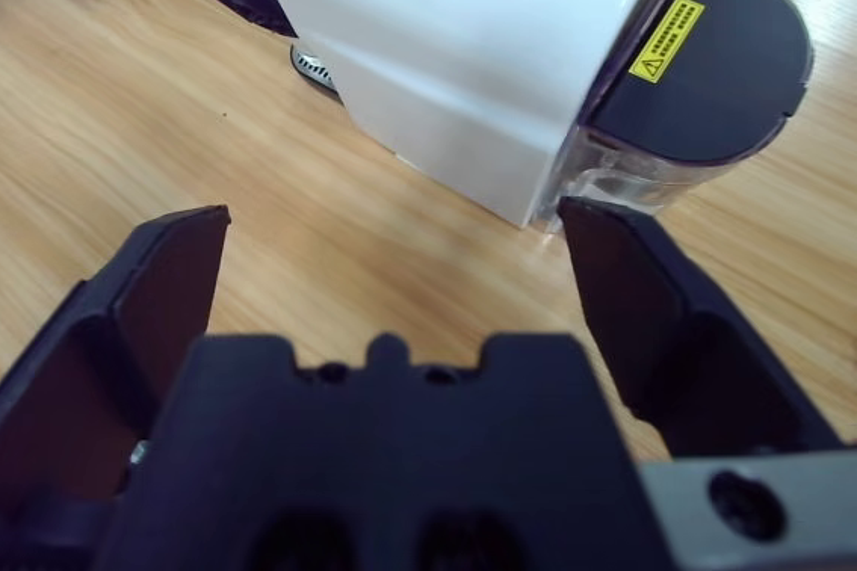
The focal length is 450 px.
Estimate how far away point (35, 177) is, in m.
0.46
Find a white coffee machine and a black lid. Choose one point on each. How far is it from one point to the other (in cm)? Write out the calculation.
White coffee machine: at (451, 11), depth ≈ 19.2 cm
Black lid: at (715, 56), depth ≈ 19.3 cm
Offset in the image plane ≈ 11.6 cm
Depth offset = 19.3 − 19.2 = 0.1 cm
Total distance = √(offset in the image plane² + depth offset²) = √(11.6² + 0.1²) = 11.6 cm
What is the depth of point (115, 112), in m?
0.46
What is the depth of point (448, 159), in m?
0.32
